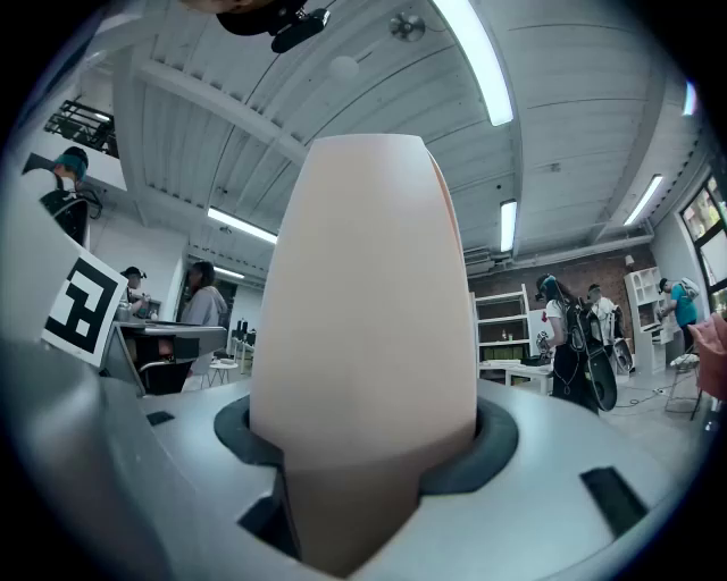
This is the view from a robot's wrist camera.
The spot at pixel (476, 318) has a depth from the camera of 304.2 centimetres.
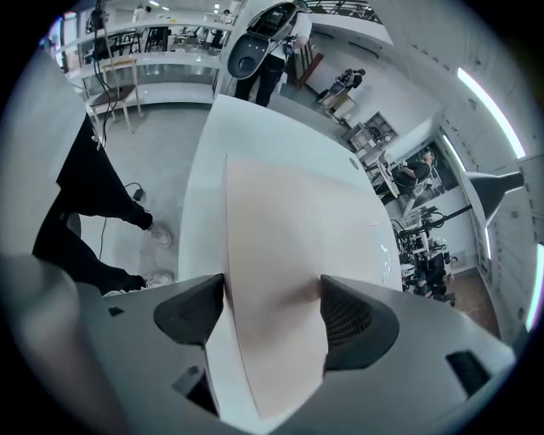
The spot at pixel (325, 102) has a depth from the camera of 284.3 centimetres.
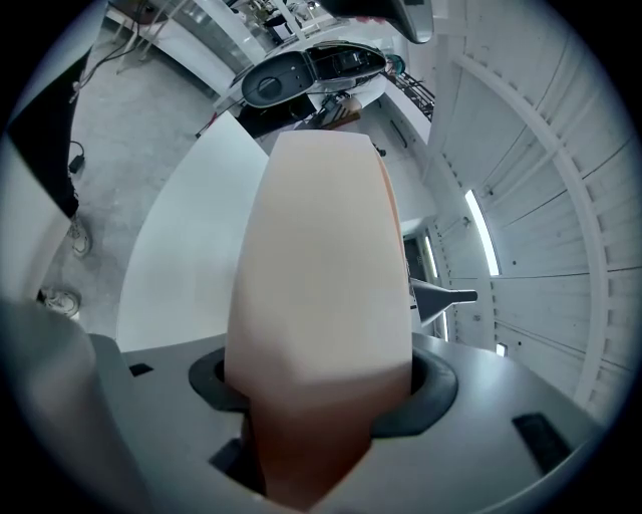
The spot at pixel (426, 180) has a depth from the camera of 359.6 centimetres.
